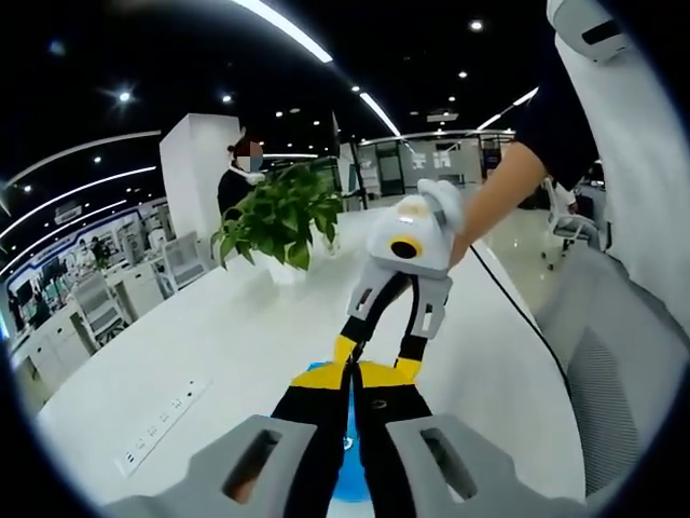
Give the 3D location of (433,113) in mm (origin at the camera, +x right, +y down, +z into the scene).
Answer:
(2061, -3569, 4460)

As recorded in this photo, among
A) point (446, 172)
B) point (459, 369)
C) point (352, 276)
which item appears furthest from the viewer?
point (446, 172)

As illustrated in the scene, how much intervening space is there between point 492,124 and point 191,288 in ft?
21.877

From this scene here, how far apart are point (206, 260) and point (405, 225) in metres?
2.788

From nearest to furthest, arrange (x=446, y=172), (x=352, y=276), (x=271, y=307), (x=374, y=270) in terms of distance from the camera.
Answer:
1. (x=374, y=270)
2. (x=271, y=307)
3. (x=352, y=276)
4. (x=446, y=172)

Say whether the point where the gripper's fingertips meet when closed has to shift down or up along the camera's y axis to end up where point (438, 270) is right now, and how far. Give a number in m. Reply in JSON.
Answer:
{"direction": "up", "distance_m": 0.049}

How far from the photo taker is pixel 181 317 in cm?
56.4

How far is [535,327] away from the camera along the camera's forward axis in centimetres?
28.9

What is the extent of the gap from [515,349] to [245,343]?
19.99 inches

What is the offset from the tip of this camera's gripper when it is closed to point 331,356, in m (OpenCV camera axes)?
(-0.034, 0.105, 0.245)

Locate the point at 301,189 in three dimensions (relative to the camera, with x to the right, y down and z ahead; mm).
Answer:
(-131, -192, 590)

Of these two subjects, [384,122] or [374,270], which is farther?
[384,122]

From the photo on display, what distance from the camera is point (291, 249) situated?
0.575m

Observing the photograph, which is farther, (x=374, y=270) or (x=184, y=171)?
(x=184, y=171)

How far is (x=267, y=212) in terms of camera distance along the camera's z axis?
551 mm

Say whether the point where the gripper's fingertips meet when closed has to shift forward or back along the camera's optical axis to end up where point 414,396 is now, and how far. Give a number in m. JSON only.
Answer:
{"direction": "back", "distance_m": 0.046}

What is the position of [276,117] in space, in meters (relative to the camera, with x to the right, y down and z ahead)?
(-1.400, -2.738, 3.589)

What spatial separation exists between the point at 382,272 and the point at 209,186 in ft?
10.862

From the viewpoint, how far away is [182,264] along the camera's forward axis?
205.8 centimetres

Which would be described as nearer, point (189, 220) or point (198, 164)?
point (198, 164)

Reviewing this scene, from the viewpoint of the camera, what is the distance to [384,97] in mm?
3619

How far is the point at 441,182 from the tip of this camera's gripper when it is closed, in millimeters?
161

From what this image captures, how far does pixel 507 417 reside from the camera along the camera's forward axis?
6.89 inches

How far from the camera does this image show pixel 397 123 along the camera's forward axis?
4.846 metres

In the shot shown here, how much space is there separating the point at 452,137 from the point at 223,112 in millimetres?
5135

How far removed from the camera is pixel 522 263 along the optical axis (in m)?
2.078

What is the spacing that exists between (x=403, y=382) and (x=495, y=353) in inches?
11.79
